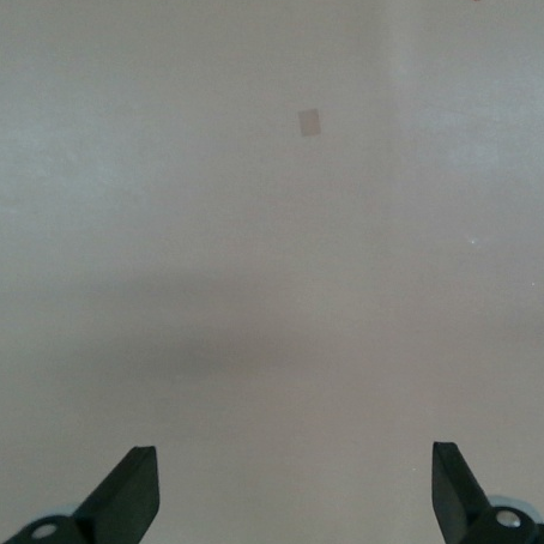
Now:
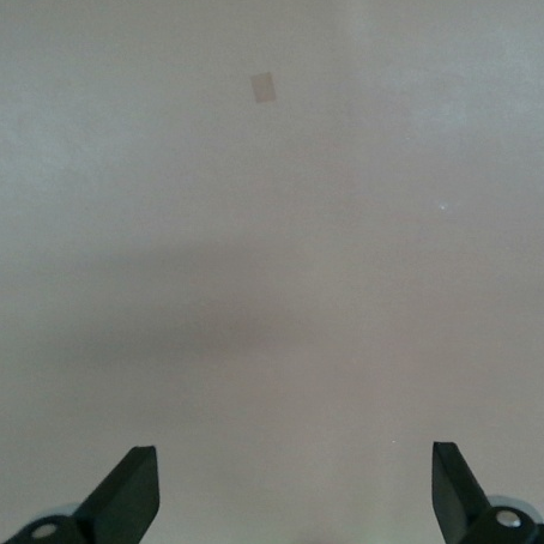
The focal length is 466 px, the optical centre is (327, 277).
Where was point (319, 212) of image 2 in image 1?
[354, 241]
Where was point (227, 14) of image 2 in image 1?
[280, 55]
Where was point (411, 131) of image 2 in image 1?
[446, 169]
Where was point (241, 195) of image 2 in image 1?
[281, 221]
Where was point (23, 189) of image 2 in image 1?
[77, 205]
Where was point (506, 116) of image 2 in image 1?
[536, 160]
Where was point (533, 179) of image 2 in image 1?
out of view
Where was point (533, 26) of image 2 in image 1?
out of view
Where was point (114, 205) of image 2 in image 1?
[161, 224]
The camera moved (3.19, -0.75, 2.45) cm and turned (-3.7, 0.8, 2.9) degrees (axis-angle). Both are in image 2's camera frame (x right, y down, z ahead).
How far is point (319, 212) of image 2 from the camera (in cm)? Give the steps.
Match in image 1: (354, 241)
Lens distortion: small
With the camera's turn undone = (354, 241) rotated by (3.7, -0.8, -2.9) degrees = (345, 209)
Parallax in x = 345 - 319 = 26 px
Pixels from centre = 345 - 327 = 18 px
Depth = (focal length * move right - pixels from centre * move ahead) / parallax = (466 * 3.19 - 18 * 2.45) / 26 = (1486.54 - 44.1) / 26 = 1442.44 / 26 = 55.5 cm
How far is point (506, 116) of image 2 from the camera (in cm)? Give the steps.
Match in image 1: (536, 160)
Lens distortion: small
With the camera's turn undone = (536, 160) rotated by (3.7, -0.8, -2.9) degrees = (525, 118)
Parallax in x = 525 - 506 = 19 px
Pixels from centre = 525 - 327 = 198 px
Depth = (focal length * move right - pixels from centre * move ahead) / parallax = (466 * 3.19 - 198 * 2.45) / 19 = (1486.54 - 485.1) / 19 = 1001.44 / 19 = 52.7 cm
